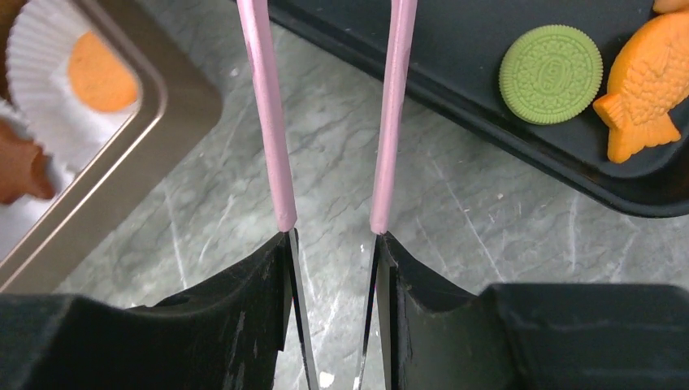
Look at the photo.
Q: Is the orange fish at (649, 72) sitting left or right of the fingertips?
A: Right
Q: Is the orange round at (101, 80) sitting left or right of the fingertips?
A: Left
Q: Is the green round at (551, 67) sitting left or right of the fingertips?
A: Right
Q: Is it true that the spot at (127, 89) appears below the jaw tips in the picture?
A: No
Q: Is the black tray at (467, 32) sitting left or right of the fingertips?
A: Right
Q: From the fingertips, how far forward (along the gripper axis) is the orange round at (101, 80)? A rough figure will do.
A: 0.08 meters
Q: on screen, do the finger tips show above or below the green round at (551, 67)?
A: Below
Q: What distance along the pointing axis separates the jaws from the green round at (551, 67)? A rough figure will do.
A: 0.06 meters
